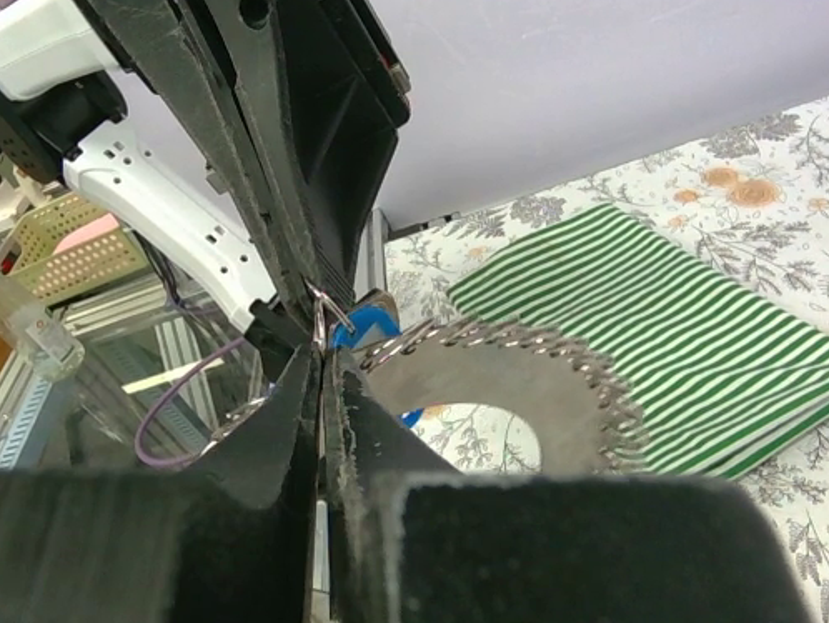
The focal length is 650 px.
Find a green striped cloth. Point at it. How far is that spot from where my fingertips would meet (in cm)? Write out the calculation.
Where the fingertips would meet: at (325, 357), depth ≈ 14.9 cm
Green striped cloth: at (731, 377), depth ≈ 46.0 cm
Forward = object depth - fingertip depth = 46.0 - 14.9 = 31.1 cm
Right of the fingertips ≈ 28.8 cm
Down from the fingertips ≈ 5.4 cm
Distance = √(forward² + right² + down²) = √(31.1² + 28.8² + 5.4²) = 42.7 cm
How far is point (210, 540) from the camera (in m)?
0.033
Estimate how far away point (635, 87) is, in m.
0.723
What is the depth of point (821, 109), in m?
0.638
